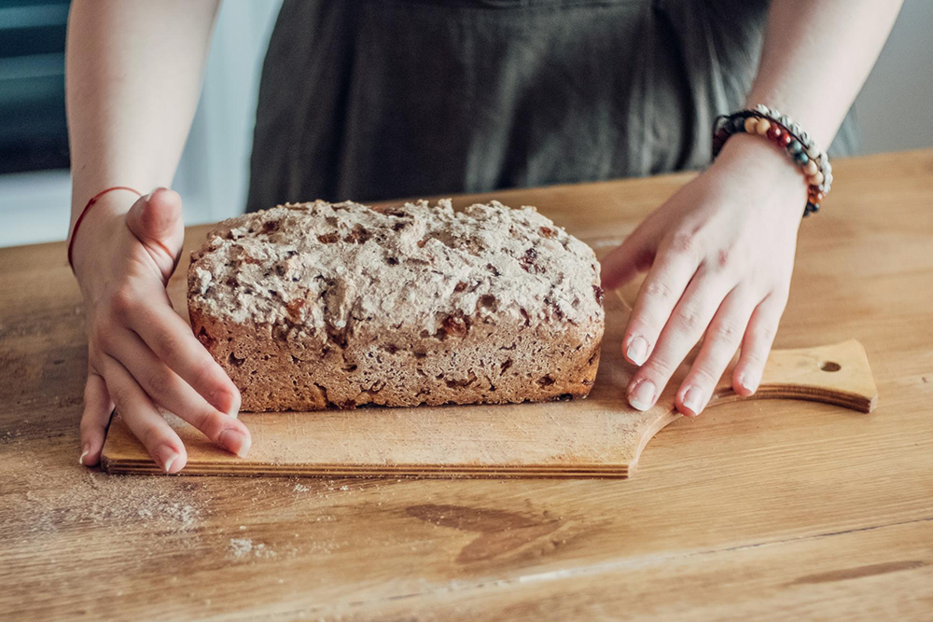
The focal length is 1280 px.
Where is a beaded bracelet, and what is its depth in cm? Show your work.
Position in the image: (784, 141)
Opposite edges: (721, 115), (831, 181)
Size in the image = sqrt((831 - 721)**2 + (181 - 115)**2) = 128 px
Real size ~ 7.4 cm
Depth = focal length * real size / size in the image = 1280 * 7.4 / 128 = 74.0 cm
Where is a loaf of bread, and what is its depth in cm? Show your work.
Position in the image: (397, 307)
Opposite edges: (187, 298), (602, 312)
Size in the image = sqrt((602 - 187)**2 + (312 - 298)**2) = 415 px
Real size ~ 21.6 cm
Depth = focal length * real size / size in the image = 1280 * 21.6 / 415 = 66.6 cm
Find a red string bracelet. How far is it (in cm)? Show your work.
Position in the image: (86, 213)
Opposite edges: (68, 264), (118, 186)
Size in the image = sqrt((118 - 68)**2 + (264 - 186)**2) = 93 px
Real size ~ 5.2 cm
Depth = focal length * real size / size in the image = 1280 * 5.2 / 93 = 71.6 cm
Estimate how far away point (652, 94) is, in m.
0.901
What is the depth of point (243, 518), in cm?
61.0
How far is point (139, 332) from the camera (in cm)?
65.0
